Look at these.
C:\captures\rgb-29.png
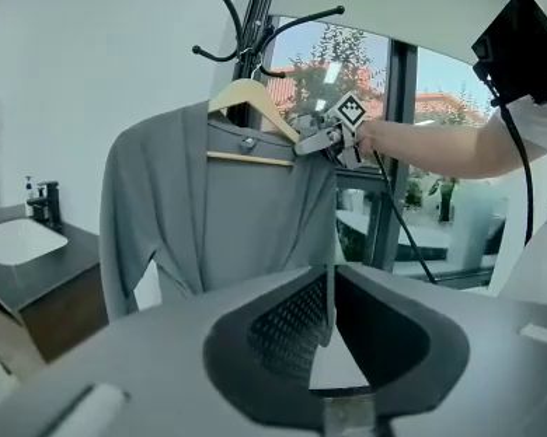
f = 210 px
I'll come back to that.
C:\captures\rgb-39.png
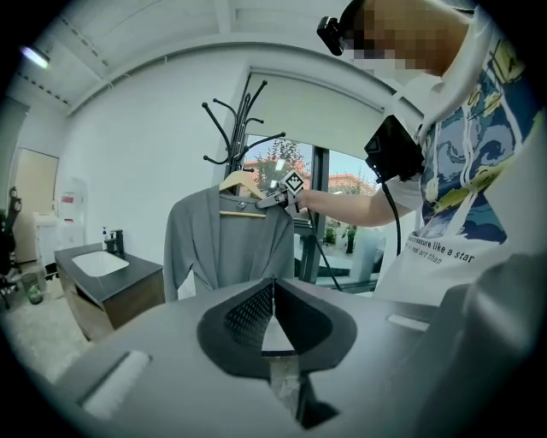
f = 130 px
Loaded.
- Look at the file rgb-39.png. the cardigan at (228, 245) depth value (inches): 17.3
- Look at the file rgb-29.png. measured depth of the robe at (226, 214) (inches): 16.6
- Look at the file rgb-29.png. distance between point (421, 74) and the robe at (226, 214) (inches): 41.9
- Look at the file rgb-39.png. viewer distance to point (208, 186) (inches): 27.2
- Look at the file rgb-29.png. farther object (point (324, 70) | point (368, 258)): point (368, 258)
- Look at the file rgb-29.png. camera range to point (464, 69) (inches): 25.0
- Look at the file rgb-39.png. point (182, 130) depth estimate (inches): 26.3
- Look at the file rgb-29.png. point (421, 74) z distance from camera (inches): 27.2
